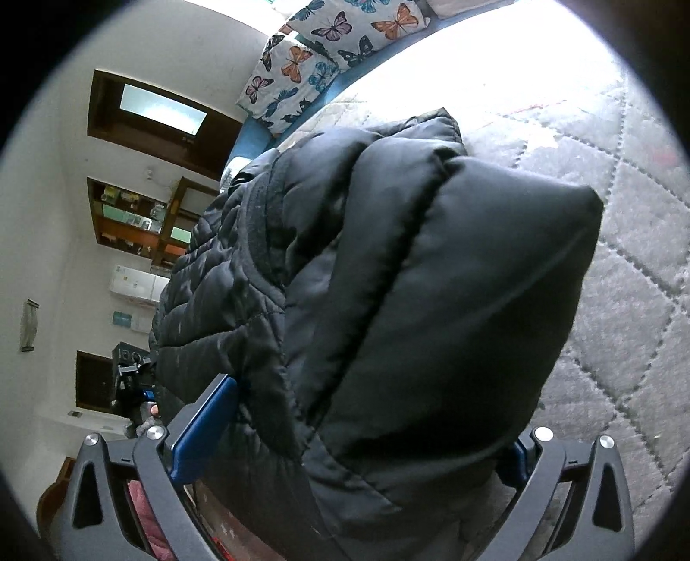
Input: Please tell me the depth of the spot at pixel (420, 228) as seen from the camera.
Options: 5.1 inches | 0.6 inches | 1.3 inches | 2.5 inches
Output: 2.5 inches
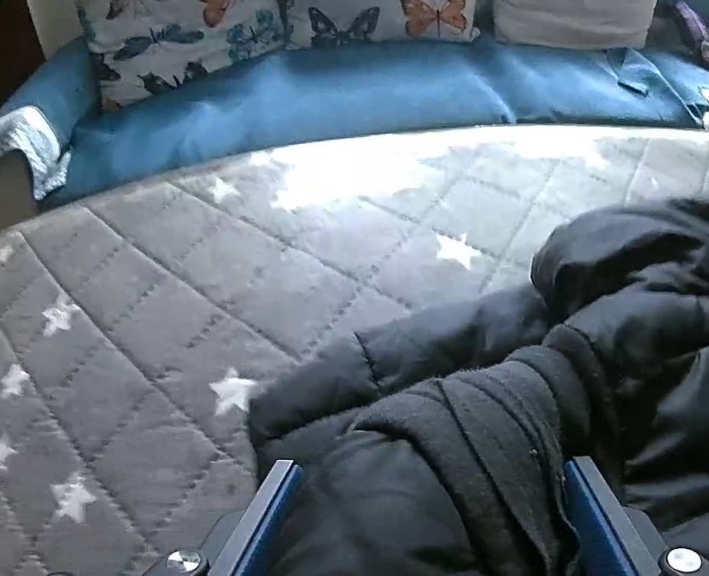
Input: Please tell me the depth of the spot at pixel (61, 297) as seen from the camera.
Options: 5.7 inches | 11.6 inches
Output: 11.6 inches
